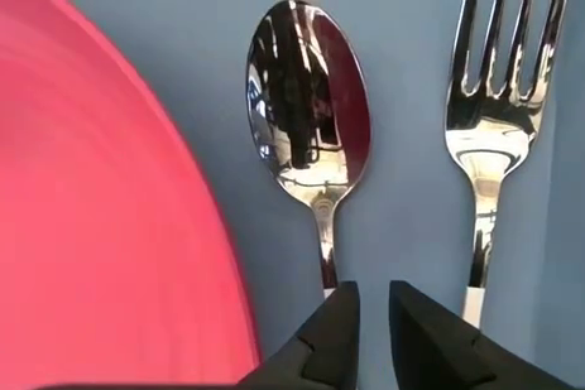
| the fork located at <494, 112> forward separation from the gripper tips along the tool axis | 1.5cm |
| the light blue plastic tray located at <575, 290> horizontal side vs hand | right |
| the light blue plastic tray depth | 10.0cm |
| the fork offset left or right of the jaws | right by 3.1cm |
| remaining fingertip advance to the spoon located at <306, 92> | 1.5cm |
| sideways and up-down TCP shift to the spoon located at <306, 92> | left by 1.9cm, up by 5.1cm |
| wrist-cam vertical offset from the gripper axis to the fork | up by 4.6cm |
